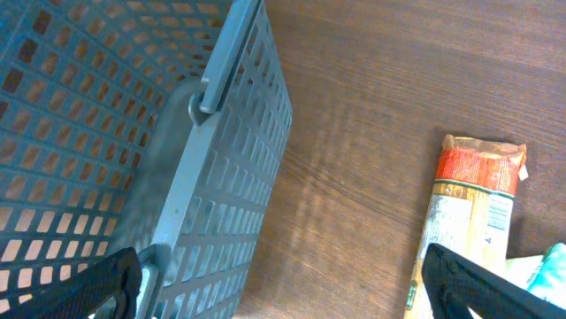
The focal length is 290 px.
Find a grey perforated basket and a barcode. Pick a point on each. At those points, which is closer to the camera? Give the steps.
Grey perforated basket: at (146, 105), depth: about 45.0 cm
Barcode: at (500, 203), depth: about 33.0 cm
Depths: 33.0 < 45.0
Closer: barcode
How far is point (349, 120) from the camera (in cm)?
44.0
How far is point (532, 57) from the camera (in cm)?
39.3
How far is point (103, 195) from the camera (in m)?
0.41
